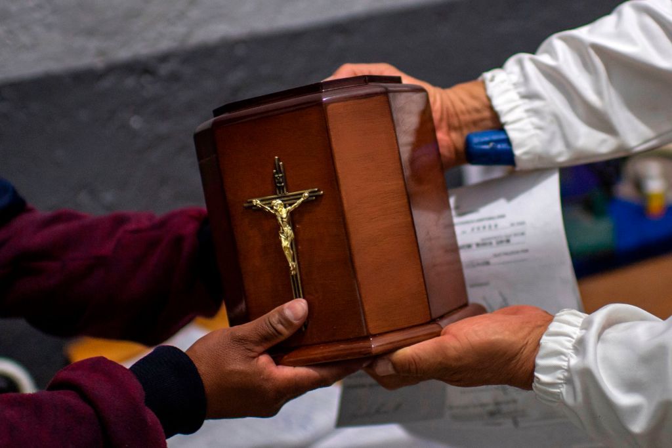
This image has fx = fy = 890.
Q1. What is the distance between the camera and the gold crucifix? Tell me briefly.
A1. Roughly 668 millimetres.

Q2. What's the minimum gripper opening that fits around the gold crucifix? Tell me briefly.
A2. It's about 58 millimetres across.

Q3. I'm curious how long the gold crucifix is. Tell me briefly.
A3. I make the gold crucifix about 106 millimetres.

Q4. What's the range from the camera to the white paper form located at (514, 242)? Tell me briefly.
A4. The white paper form located at (514, 242) sits about 821 millimetres away.

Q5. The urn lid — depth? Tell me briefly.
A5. Looks like 678 millimetres.

